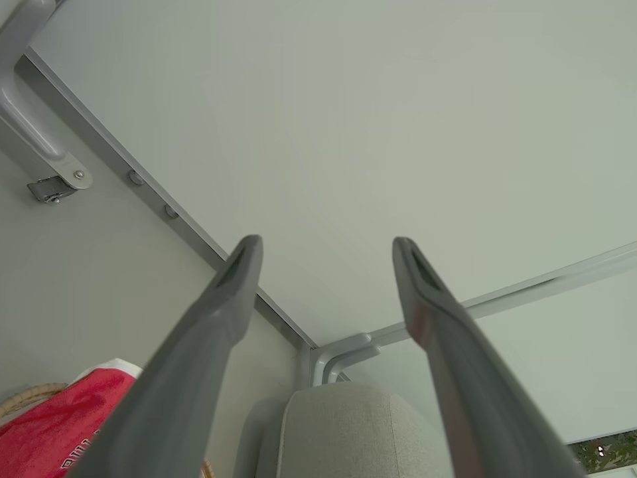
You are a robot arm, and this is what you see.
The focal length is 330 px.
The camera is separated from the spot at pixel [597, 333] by 0.861 m.
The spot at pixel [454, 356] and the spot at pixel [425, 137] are 0.561 m apart.
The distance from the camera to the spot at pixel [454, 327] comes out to 0.072 m.
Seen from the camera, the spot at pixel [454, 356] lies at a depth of 0.067 m.
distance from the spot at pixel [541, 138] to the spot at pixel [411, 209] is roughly 0.256 m
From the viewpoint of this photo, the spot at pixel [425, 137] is 0.563 m away.
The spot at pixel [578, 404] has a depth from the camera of 1.079 m.
